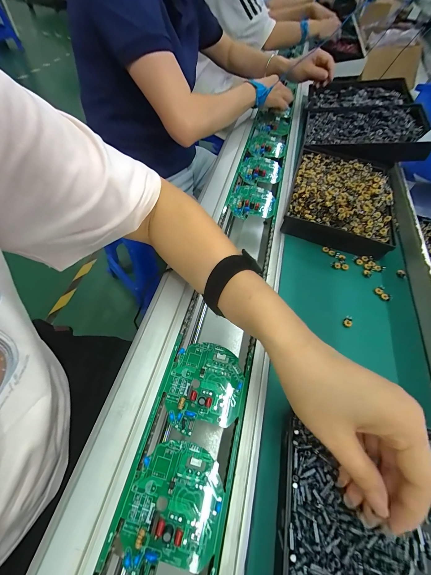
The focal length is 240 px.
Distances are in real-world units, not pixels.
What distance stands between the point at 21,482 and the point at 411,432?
37.1 cm

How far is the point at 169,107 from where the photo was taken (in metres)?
0.44

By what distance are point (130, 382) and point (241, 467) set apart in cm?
14.0

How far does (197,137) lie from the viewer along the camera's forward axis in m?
0.47

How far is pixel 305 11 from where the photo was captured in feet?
3.43

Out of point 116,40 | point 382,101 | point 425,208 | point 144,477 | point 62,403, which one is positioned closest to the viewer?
point 144,477

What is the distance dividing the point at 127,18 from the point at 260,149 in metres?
0.31

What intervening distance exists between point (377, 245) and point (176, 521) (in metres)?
0.41

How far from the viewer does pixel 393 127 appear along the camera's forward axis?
0.49 m

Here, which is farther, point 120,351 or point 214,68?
point 214,68

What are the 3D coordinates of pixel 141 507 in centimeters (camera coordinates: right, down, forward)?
(-6.6, 19.6, 21.7)

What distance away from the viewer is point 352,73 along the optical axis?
36.54 inches

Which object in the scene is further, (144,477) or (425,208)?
(425,208)

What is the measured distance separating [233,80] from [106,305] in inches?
45.96

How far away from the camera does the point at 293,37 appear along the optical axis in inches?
35.95

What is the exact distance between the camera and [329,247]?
386 millimetres

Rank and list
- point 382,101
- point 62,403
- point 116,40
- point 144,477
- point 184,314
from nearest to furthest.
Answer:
point 144,477 → point 184,314 → point 62,403 → point 116,40 → point 382,101

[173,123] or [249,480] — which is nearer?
[249,480]

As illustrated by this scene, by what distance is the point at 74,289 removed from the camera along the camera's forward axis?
115.4 centimetres

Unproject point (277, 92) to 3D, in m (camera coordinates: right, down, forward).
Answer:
(0.143, -0.451, 0.563)

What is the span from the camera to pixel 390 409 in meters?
0.15

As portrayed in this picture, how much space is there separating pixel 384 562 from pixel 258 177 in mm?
519

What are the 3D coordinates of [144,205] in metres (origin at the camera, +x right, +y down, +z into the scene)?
(-0.075, -0.087, 0.258)
